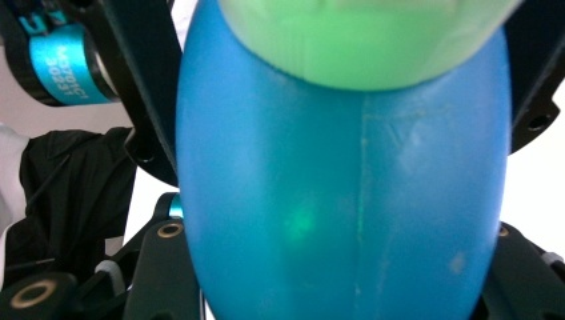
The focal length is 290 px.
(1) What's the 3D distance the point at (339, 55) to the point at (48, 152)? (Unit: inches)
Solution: 18.2 inches
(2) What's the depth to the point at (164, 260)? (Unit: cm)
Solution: 6.6 centimetres
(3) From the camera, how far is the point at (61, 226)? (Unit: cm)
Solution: 36.7 centimetres
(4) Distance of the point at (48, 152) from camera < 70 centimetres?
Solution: yes
